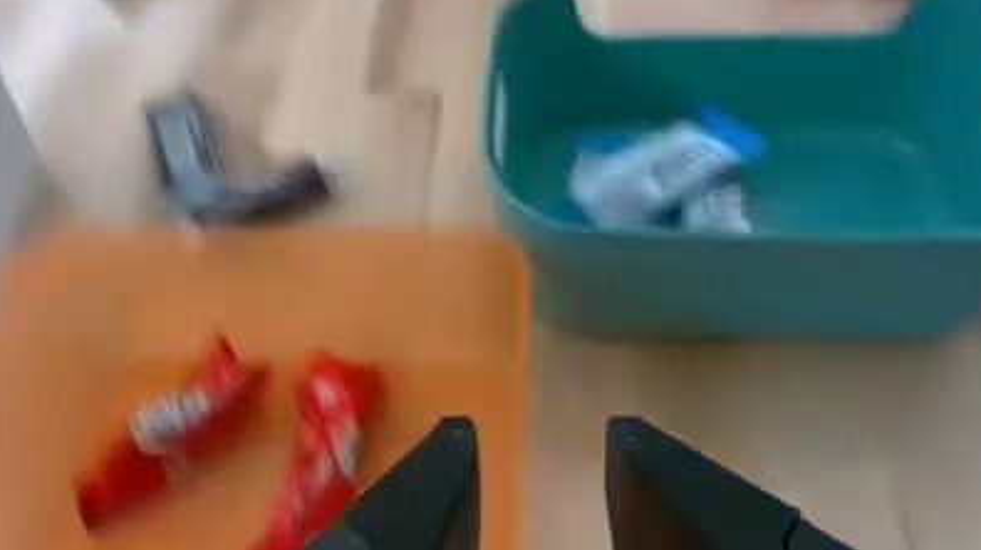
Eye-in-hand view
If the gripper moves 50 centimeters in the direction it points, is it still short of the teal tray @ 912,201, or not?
No.
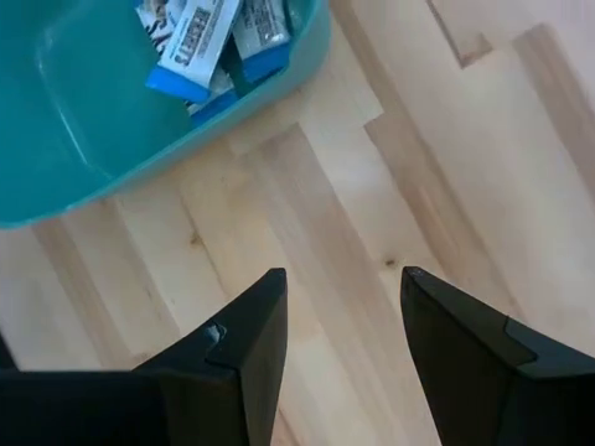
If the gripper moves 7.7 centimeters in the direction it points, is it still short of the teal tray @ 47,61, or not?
Yes.
